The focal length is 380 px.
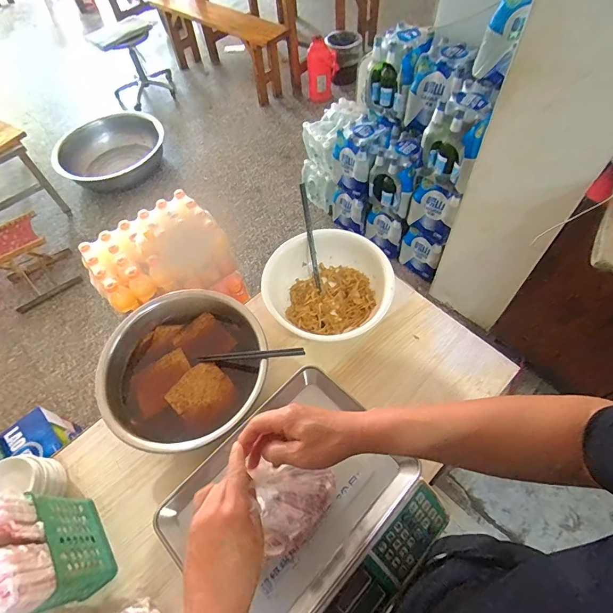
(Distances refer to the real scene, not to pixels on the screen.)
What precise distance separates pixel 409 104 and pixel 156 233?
1.086m

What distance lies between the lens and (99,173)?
2.305 meters

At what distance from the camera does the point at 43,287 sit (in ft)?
6.166

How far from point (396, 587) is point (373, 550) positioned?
59 mm

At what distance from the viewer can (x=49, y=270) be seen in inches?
74.61

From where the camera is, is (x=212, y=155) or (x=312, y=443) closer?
(x=312, y=443)

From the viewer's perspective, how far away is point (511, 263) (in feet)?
4.078

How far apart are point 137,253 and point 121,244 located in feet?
0.249

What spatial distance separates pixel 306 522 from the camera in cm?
48.7

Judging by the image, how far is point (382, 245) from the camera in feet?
5.950

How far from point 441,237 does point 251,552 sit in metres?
1.390

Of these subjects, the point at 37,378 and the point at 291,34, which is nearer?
the point at 37,378

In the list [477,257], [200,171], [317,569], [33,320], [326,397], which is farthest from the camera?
[200,171]

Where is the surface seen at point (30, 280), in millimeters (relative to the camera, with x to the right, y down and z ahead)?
(-1373, -131, 1867)

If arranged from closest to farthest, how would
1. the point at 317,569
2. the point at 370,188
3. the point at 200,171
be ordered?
the point at 317,569 < the point at 370,188 < the point at 200,171

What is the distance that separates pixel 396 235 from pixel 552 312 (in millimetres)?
746

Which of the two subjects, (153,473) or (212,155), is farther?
(212,155)

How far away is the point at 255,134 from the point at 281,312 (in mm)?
2036

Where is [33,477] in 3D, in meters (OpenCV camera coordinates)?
(-0.418, 0.262, 0.575)

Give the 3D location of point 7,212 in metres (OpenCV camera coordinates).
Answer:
(-1.707, -0.537, 2.144)

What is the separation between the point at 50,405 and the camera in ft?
5.114

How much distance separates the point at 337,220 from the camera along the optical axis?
1.963 meters

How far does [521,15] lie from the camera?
105.0 centimetres
